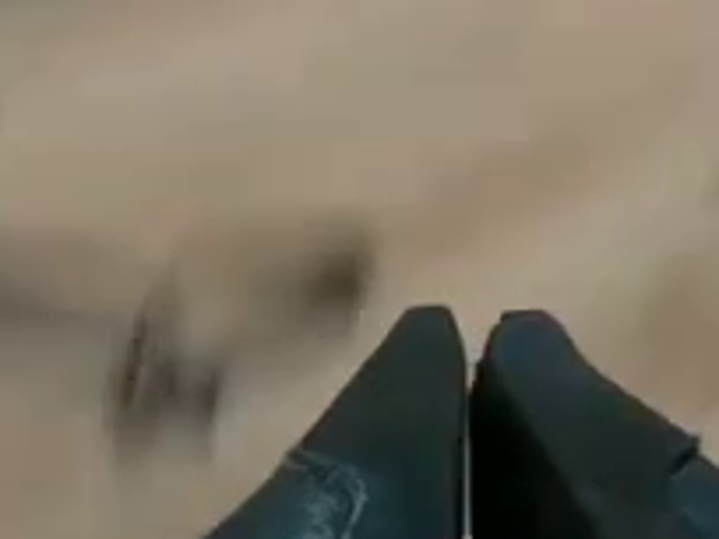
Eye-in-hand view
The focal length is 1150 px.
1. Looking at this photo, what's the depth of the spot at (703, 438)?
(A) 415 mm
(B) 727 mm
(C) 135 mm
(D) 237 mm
(A) 415 mm
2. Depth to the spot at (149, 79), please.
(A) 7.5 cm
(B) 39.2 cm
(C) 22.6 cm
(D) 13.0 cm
(B) 39.2 cm
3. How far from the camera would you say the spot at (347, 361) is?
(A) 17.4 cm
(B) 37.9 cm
(B) 37.9 cm
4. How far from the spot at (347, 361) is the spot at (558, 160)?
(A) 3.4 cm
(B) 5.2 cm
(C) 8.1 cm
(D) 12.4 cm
(D) 12.4 cm
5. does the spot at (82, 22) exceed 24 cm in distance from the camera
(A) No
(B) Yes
(B) Yes
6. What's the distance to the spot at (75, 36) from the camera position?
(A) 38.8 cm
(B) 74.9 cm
(A) 38.8 cm
